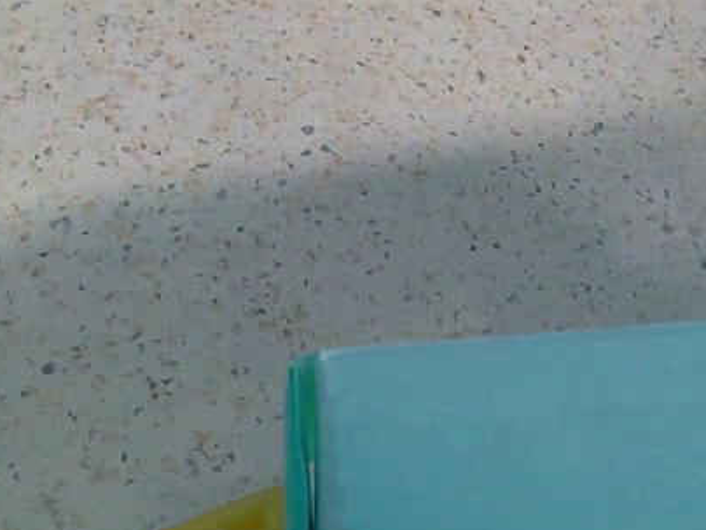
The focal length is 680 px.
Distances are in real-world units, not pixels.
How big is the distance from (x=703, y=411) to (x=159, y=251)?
6.28 inches

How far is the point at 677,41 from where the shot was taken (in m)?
0.287

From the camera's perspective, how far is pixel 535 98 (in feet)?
0.838

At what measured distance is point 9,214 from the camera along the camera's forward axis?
0.192m

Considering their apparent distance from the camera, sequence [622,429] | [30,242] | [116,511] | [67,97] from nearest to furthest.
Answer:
[622,429] < [116,511] < [30,242] < [67,97]

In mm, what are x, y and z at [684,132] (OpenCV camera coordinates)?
(126, -50, 265)

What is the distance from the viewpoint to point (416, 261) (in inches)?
8.47

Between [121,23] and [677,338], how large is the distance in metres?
0.210

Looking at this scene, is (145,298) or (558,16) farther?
(558,16)

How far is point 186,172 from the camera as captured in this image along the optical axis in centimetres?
21.0

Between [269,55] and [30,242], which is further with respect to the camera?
[269,55]

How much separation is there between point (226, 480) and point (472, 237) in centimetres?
10.8

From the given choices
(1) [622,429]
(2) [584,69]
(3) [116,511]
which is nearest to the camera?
(1) [622,429]

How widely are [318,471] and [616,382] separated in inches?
1.26

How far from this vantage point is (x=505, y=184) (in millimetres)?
236

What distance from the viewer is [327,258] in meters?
0.209

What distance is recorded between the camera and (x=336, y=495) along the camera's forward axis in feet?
0.197

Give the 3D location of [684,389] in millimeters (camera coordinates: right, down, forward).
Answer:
(34, 13, 71)

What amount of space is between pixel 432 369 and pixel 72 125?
0.574 feet

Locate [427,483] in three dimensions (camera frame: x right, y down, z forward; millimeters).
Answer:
(7, 19, 61)

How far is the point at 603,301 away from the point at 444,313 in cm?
5.5

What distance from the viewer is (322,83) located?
0.777 ft

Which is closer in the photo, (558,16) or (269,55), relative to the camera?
(269,55)
